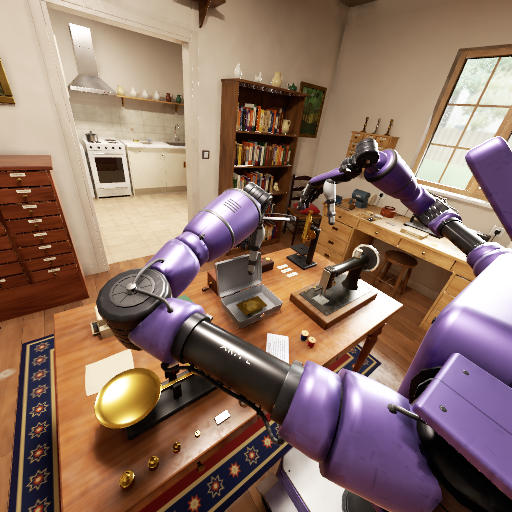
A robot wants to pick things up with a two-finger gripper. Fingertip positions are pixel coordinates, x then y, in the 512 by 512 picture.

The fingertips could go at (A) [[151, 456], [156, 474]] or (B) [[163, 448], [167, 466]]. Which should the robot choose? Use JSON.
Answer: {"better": "A", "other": "misses"}

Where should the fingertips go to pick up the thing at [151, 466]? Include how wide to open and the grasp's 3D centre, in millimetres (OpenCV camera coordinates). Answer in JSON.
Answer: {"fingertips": [[152, 454], [155, 476]], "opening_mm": 50, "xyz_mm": [-261, 532, 607]}

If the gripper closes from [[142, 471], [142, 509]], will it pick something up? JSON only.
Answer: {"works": false, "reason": "misses"}

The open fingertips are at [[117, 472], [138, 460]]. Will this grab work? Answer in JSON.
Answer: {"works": false, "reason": "misses"}

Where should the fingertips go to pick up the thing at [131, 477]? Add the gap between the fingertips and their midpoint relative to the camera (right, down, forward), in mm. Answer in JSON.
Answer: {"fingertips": [[115, 491], [138, 471]], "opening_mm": 52, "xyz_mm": [-308, 541, 572]}

